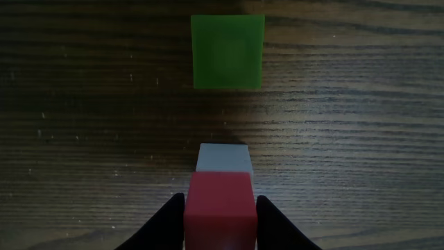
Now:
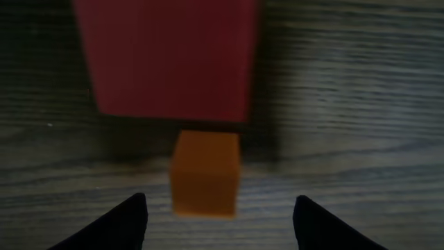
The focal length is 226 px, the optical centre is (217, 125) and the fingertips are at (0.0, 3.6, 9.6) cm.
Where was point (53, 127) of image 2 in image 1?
[115, 228]
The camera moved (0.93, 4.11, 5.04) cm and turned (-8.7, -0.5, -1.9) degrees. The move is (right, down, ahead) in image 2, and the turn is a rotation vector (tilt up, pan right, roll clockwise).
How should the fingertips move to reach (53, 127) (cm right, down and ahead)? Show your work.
Same point in image 1: (115, 228)
Lens distortion: small
With the camera's turn undone = (115, 228) rotated by (8.7, 0.5, 1.9) degrees = (120, 186)
Disparity in x = 120 - 53 = 67 px
Pixels from centre = 120 - 217 = -97 px
Depth = (focal length * move right - pixels from centre * move ahead) / disparity = (226 * 0.93 - (-97) * 5.04) / 67 = (210.18 - (-488.88)) / 67 = 699.06 / 67 = 10.4 cm
Right of the camera = (x - centre x) * depth / focal length = (53 - 217) * 10.4 / 226 = -7.5 cm
Down from the camera = (y - centre y) * depth / focal length = (127 - 125) * 10.4 / 226 = 0.1 cm
Offset = (right, down, depth) - fingertips = (-7.5, 0.1, 10.4) - (0.0, 3.6, 9.6) = (-7.5, -3.5, 0.8) cm
Between the fingers? no
